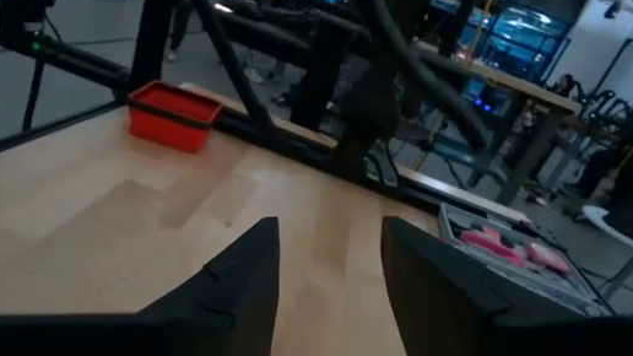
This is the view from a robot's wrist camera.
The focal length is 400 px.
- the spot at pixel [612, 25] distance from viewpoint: 4.281 m
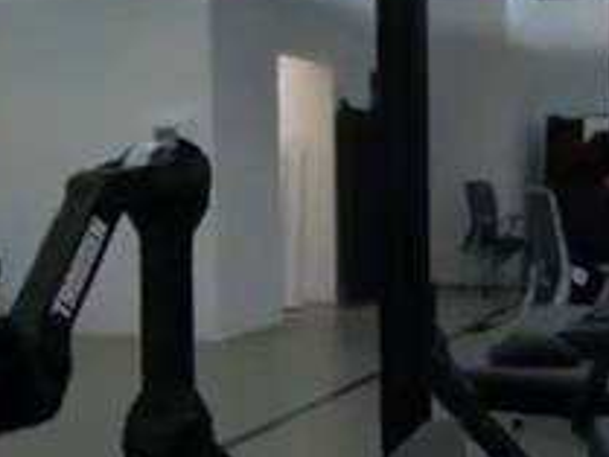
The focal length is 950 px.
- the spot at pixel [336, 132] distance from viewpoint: 5.873 m
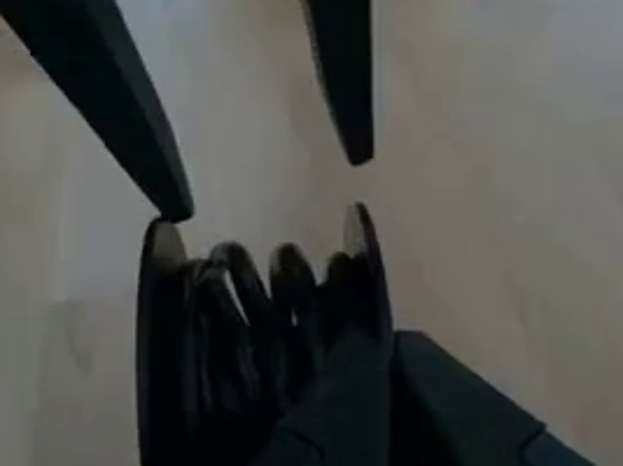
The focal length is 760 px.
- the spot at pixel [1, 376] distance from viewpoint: 0.210 m
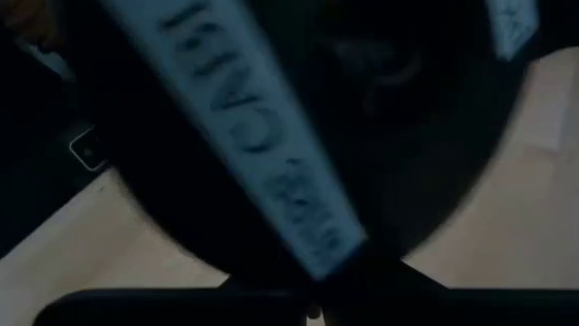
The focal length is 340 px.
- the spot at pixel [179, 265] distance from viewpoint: 0.282 m
